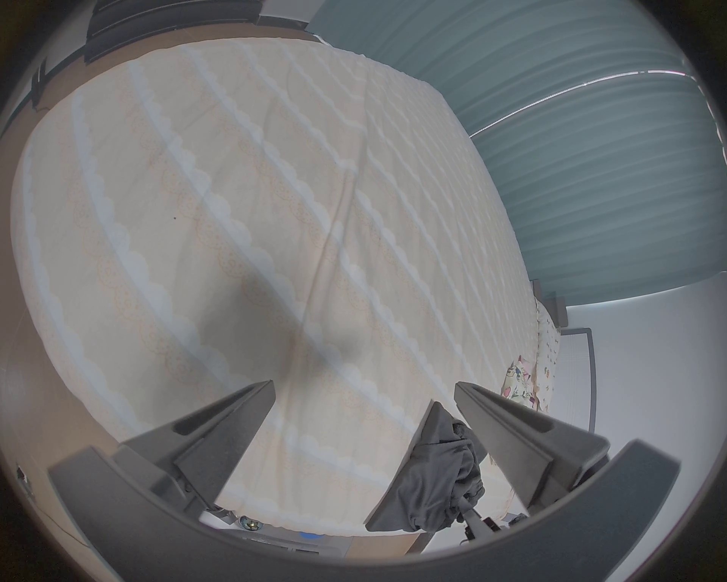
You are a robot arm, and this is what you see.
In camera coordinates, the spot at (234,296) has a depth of 126 mm.
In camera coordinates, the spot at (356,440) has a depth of 168 mm.
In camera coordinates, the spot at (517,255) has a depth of 915 mm.
